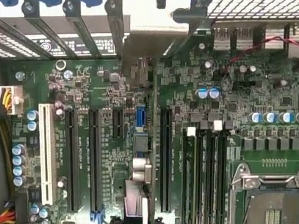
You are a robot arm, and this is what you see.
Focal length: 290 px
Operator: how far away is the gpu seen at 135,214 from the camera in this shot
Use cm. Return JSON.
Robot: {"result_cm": 12.9}
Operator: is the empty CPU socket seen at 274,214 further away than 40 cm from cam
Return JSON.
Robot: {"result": false}
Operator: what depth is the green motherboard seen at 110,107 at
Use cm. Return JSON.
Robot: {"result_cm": 25.0}
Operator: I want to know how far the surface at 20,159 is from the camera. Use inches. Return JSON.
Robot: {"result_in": 9.3}
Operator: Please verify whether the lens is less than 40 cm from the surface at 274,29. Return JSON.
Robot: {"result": true}
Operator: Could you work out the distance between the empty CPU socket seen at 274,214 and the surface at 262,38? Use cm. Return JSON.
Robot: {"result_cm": 15.0}
